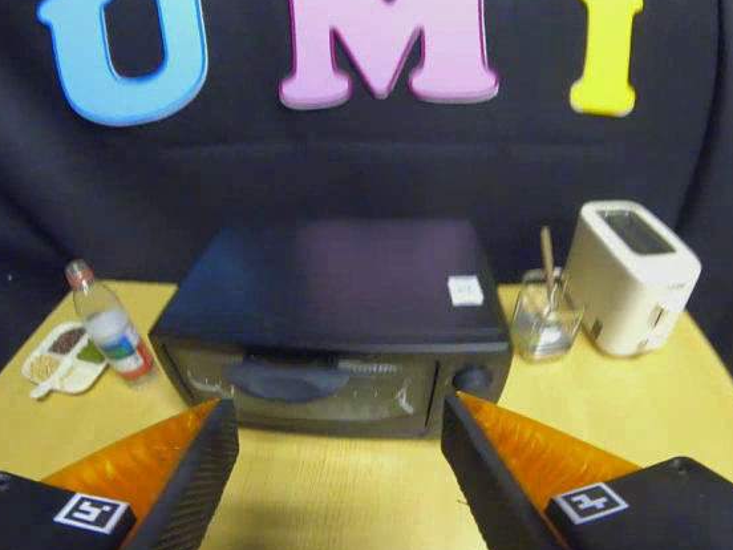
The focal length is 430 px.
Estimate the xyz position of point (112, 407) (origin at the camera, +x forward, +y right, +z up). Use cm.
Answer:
(46.2, -32.3, -21.1)

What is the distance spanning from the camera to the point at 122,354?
453 mm

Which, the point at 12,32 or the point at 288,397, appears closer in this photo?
the point at 288,397

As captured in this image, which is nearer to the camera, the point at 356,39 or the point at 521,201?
the point at 356,39

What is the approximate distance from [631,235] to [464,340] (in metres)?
0.375

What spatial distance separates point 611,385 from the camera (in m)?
0.477

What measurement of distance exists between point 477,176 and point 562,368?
447 mm

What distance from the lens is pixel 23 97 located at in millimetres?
599

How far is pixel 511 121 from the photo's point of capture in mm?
705

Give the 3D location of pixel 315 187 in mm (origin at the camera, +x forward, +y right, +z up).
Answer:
(781, -95, 185)

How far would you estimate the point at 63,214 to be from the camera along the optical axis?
0.778 metres

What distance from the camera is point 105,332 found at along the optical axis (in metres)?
0.433

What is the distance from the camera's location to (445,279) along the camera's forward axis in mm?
434

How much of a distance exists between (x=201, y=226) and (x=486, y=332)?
26.07 inches

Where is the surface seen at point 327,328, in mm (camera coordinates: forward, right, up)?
(376, -34, -55)

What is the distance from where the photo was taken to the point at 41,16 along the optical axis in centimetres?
48.2

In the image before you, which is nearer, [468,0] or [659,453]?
[659,453]

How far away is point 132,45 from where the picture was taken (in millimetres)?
569

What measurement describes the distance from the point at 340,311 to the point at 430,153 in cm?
47.4

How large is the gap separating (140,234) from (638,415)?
38.19 inches

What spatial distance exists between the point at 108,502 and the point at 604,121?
0.915 m
